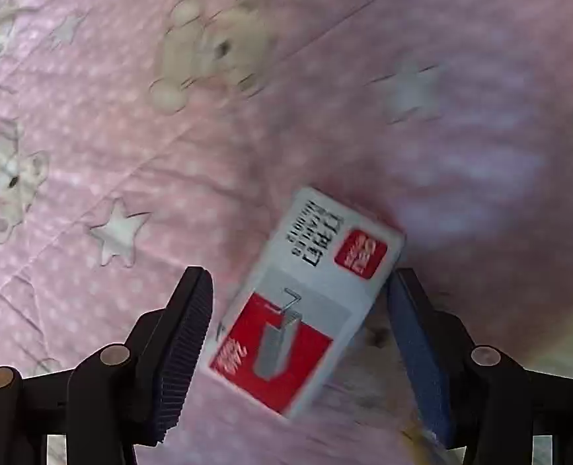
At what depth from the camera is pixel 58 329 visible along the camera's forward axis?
156 mm

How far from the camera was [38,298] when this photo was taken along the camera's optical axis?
0.16m

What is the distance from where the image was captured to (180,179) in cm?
15.3

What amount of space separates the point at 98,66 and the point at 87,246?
87 millimetres

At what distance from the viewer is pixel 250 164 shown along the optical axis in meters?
0.15

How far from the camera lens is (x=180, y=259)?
149 mm

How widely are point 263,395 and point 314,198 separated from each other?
65 mm

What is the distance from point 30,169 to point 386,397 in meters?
0.18

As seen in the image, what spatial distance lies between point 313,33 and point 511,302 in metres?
0.13

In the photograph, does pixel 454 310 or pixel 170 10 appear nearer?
pixel 454 310

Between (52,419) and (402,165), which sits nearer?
(52,419)

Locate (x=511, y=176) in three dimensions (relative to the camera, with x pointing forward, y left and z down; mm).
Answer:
(127, -79, -18)

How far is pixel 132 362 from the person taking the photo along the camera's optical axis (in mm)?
79

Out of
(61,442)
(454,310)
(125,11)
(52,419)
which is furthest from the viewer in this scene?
(125,11)

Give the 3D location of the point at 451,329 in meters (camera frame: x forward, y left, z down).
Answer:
(0.092, -0.040, 0.025)

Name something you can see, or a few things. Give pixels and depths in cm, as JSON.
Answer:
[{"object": "pink teddy-bear bedspread", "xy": [170, 143], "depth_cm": 15.6}]

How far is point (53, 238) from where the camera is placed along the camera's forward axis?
0.535 feet

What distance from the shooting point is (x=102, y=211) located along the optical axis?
15.9cm
